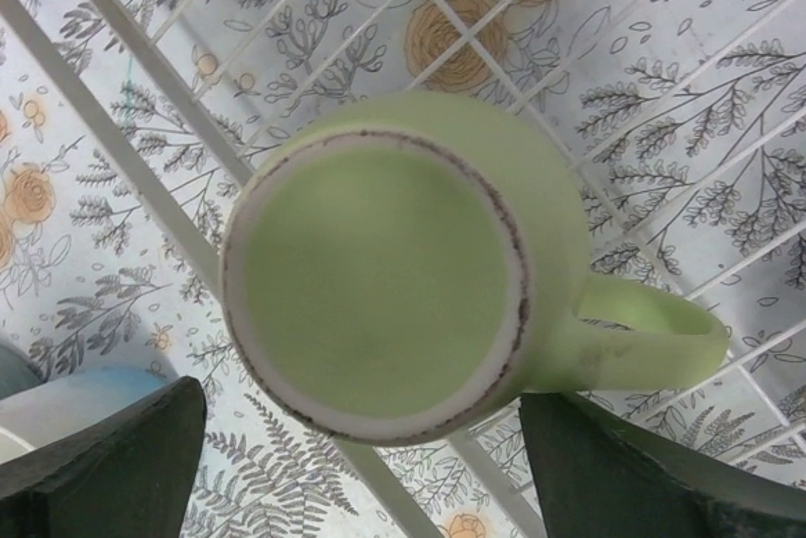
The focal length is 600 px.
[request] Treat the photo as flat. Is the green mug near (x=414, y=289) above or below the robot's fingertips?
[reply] above
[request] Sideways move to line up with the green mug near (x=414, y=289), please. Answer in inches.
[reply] right by 0.4
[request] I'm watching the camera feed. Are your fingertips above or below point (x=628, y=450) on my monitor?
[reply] above
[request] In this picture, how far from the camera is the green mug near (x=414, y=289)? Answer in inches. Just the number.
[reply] 4.0
